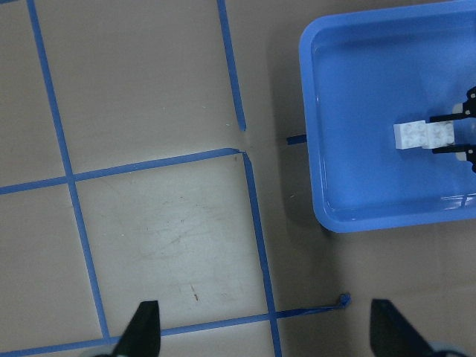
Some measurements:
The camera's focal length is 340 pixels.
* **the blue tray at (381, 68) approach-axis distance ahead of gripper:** 30.3 cm
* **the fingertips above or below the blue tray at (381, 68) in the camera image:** below
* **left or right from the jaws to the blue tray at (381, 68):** right
